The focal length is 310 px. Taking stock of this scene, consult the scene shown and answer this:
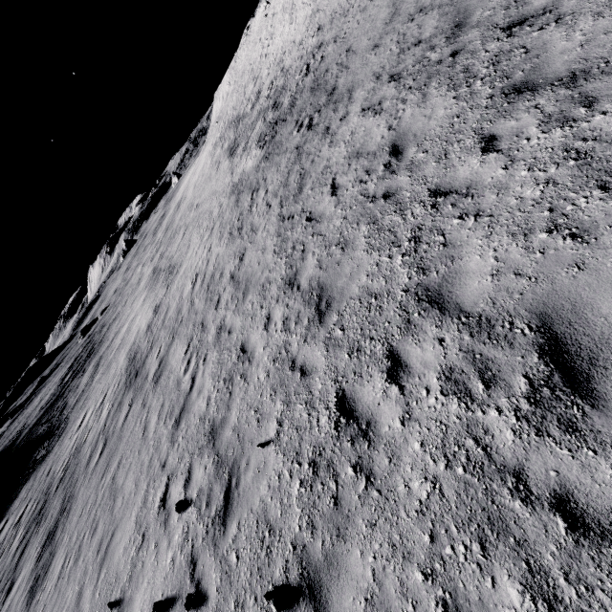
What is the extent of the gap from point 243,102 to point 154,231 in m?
52.4

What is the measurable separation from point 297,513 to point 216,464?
2.79 m

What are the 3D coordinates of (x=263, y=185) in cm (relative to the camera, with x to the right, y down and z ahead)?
(-195, -555, 1404)

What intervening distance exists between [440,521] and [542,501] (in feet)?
3.28

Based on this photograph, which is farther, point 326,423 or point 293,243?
point 293,243

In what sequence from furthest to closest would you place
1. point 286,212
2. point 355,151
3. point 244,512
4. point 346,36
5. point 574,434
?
point 346,36 → point 286,212 → point 355,151 → point 244,512 → point 574,434

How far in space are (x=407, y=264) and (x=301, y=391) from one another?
2.98 meters

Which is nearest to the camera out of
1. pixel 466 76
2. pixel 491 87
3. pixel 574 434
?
pixel 574 434

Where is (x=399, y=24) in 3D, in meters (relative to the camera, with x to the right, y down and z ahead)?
(3.34, -10.08, 10.95)

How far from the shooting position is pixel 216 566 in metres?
5.22

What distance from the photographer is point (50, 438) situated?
23.7 m

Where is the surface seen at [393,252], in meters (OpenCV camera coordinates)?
(1.61, -0.98, 5.64)

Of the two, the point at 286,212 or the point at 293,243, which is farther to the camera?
the point at 286,212

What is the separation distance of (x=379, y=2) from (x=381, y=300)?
16521mm

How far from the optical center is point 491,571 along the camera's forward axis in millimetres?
2764

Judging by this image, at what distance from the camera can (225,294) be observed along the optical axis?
11164 millimetres

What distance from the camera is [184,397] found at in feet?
31.5

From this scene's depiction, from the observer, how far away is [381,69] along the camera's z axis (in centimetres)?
1022

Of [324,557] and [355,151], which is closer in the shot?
[324,557]

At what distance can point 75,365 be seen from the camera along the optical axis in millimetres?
38312

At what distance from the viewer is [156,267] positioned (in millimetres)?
31812

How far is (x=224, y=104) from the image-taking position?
1992 inches

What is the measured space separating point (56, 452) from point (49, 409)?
1424 cm
